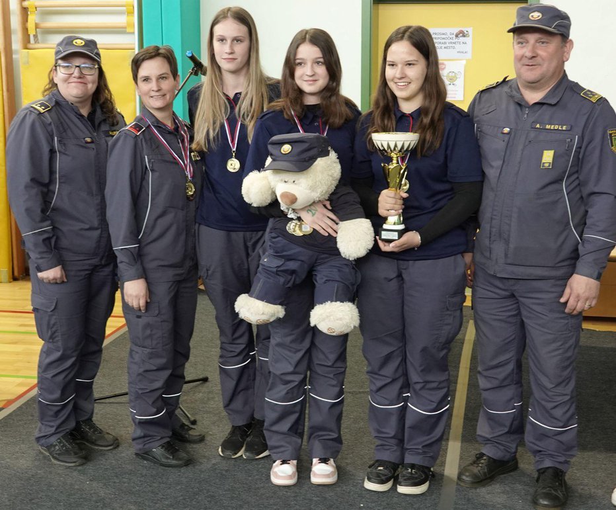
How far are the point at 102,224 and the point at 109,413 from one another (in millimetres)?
969

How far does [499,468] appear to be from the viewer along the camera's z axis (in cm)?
258

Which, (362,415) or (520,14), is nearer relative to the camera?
(520,14)

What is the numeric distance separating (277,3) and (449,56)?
53.9 inches

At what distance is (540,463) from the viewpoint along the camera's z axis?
96.7 inches

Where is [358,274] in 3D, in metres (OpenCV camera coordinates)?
(0.17, 0.07, 2.38)

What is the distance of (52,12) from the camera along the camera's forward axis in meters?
5.70

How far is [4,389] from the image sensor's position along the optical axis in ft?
11.4

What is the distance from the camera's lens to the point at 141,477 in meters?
2.58

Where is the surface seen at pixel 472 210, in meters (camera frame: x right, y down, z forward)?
(0.53, -0.14, 2.33)

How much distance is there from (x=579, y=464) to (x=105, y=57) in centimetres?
440

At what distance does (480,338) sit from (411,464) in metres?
0.50

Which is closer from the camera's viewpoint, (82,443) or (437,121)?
(437,121)

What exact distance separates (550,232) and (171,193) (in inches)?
51.0

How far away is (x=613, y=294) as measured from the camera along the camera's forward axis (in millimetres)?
4711

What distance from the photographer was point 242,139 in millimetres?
2600

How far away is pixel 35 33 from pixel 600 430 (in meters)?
4.88

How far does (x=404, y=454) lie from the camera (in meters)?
2.55

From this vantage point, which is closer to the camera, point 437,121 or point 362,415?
point 437,121

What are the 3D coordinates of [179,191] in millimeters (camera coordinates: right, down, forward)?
(-460, -227, 2584)

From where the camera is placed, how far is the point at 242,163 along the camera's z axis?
102 inches
